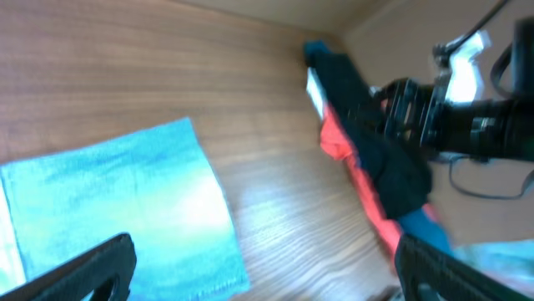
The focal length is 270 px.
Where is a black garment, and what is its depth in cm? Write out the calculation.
Location: (394, 163)
Edges: (337, 54), (416, 209)
Size in the image = √((416 - 337)² + (209 - 54)²) = 174 px
True size ≈ 47.2 cm
Distance = focal length × true size / size in the image = 270 × 47.2 / 174 = 73.2 cm
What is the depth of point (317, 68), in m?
0.741
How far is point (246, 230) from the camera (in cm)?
43.5
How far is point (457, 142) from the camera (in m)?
0.264
